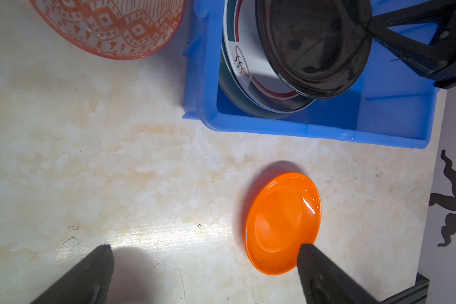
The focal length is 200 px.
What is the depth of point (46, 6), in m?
0.140
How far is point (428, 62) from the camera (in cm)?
19.5
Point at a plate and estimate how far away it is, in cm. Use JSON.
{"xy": [119, 17], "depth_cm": 19.3}
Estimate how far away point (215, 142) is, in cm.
26.0
